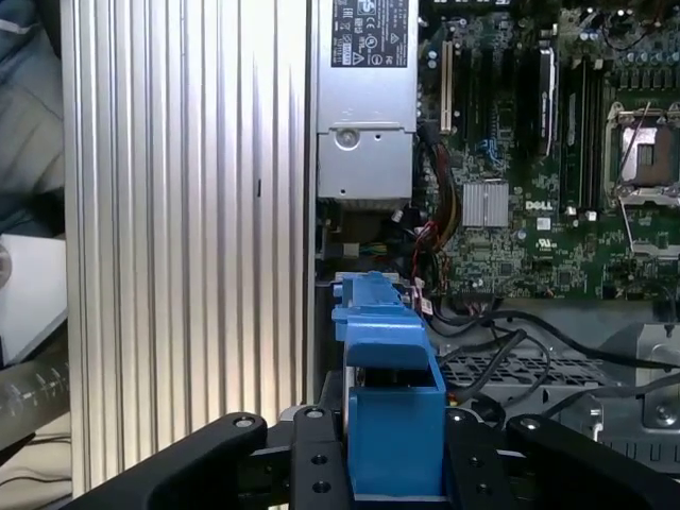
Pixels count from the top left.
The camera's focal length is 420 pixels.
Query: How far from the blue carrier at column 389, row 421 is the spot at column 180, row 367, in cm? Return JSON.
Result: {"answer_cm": 41.2}
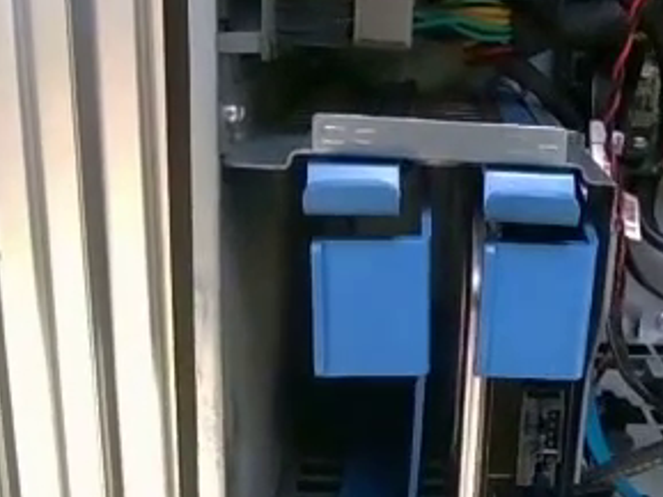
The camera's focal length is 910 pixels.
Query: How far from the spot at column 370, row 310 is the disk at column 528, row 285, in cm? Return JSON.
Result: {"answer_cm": 2.9}
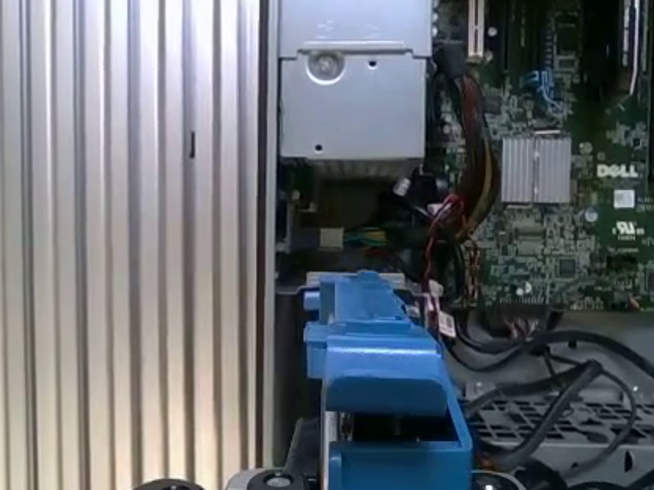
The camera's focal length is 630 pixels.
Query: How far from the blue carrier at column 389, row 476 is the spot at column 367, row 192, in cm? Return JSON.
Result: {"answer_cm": 32.4}
